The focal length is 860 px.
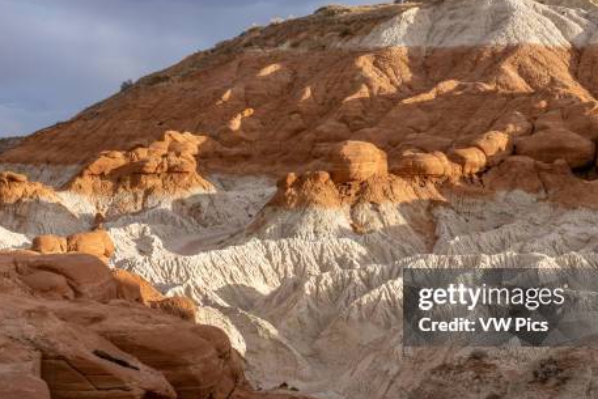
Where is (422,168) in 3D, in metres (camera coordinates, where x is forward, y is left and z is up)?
(49.04, -7.03, 1.79)

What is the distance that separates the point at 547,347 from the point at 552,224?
21.1m

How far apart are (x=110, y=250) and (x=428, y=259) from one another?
13857mm

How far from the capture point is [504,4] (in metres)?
71.6

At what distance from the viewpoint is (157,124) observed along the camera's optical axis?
2758 inches

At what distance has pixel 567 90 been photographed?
194ft

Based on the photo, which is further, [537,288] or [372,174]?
[372,174]

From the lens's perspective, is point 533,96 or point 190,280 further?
point 533,96

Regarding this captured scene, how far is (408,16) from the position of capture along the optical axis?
74815 mm

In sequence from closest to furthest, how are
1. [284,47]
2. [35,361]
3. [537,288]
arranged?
[35,361] < [537,288] < [284,47]

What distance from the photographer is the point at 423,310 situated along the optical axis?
102 ft

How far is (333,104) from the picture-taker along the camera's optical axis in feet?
217

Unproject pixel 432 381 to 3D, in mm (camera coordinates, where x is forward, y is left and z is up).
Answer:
(24484, -3826, -5216)

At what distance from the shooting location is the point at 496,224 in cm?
4770

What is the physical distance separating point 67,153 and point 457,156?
1318 inches

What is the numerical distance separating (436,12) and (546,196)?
31.9 m

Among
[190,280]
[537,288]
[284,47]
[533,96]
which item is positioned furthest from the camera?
[284,47]

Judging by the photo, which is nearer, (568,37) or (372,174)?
(372,174)

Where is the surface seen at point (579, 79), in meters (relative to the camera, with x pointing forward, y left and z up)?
(64.29, -21.06, 9.06)

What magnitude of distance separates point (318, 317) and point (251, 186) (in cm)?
2685

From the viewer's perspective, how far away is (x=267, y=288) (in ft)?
124

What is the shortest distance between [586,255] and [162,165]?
3132 centimetres

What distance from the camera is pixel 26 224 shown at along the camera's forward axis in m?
51.3
